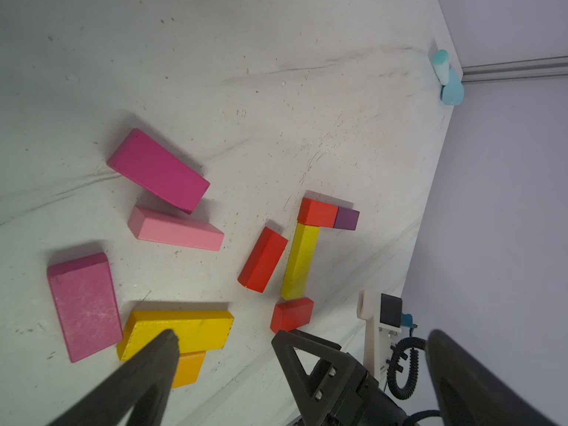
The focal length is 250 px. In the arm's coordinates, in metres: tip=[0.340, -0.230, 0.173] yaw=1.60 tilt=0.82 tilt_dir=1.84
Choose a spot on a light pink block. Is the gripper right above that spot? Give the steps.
Light pink block: at (154, 226)
Where the gripper would land: (178, 242)
Offset right in the picture ≈ -0.014 m
Offset up in the picture ≈ 0.014 m
Picture right, in the arm's axes = (cos(yaw), sin(yaw)) = (cos(1.60), sin(1.60)) = (-0.029, 1.000)
Picture up, in the arm's axes = (-sin(yaw), cos(yaw)) = (-1.000, -0.029)
Move = offset right * picture right + offset up * picture up = -0.014 * (-0.029, 1.000) + 0.014 * (-1.000, -0.029) = (-0.014, -0.014) m
New position = tip + move = (0.340, -0.230) + (-0.014, -0.014) = (0.326, -0.244) m
Distance to move = sqrt((-0.014)^2 + (-0.014)^2) = 0.01980 m
Lined up (within 0.02 m)? 0.01980 < 0.02, so yes
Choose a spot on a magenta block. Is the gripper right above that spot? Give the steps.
Magenta block: at (80, 278)
Where the gripper would land: (178, 242)
Offset right in the picture ≈ -0.054 m
Offset up in the picture ≈ -0.009 m
Picture right, in the arm's axes = (cos(yaw), sin(yaw)) = (cos(1.60), sin(1.60)) = (-0.029, 1.000)
Picture up, in the arm's axes = (-sin(yaw), cos(yaw)) = (-1.000, -0.029)
Move = offset right * picture right + offset up * picture up = -0.054 * (-0.029, 1.000) + (-0.009) * (-1.000, -0.029) = (0.011, -0.054) m
New position = tip + move = (0.340, -0.230) + (0.011, -0.054) = (0.351, -0.284) m
Distance to move = sqrt(0.011^2 + (-0.054)^2) = 0.055 m
Lined up (within 0.02 m)? 0.055 >= 0.02, so no
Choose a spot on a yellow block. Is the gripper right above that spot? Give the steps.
Yellow block: at (307, 232)
Where the gripper would land: (178, 242)
Offset right in the picture ≈ 0.150 m
Offset up in the picture ≈ -0.044 m, after correcting for the viewing angle (in raw pixels, the point is above the landing spot)
Picture right, in the arm's axes = (cos(yaw), sin(yaw)) = (cos(1.60), sin(1.60)) = (-0.029, 1.000)
Picture up, in the arm's axes = (-sin(yaw), cos(yaw)) = (-1.000, -0.029)
Move = offset right * picture right + offset up * picture up = 0.150 * (-0.029, 1.000) + (-0.044) * (-1.000, -0.029) = (0.040, 0.151) m
New position = tip + move = (0.340, -0.230) + (0.040, 0.151) = (0.380, -0.079) m
Distance to move = sqrt(0.040^2 + 0.151^2) = 0.156 m
Lined up (within 0.02 m)? 0.156 >= 0.02, so no
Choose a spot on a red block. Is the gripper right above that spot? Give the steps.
Red block: at (270, 246)
Where the gripper would land: (178, 242)
Offset right in the picture ≈ 0.093 m
Offset up in the picture ≈ -0.042 m
Picture right, in the arm's axes = (cos(yaw), sin(yaw)) = (cos(1.60), sin(1.60)) = (-0.029, 1.000)
Picture up, in the arm's axes = (-sin(yaw), cos(yaw)) = (-1.000, -0.029)
Move = offset right * picture right + offset up * picture up = 0.093 * (-0.029, 1.000) + (-0.042) * (-1.000, -0.029) = (0.039, 0.094) m
New position = tip + move = (0.340, -0.230) + (0.039, 0.094) = (0.379, -0.136) m
Distance to move = sqrt(0.039^2 + 0.094^2) = 0.102 m
Lined up (within 0.02 m)? 0.102 >= 0.02, so no
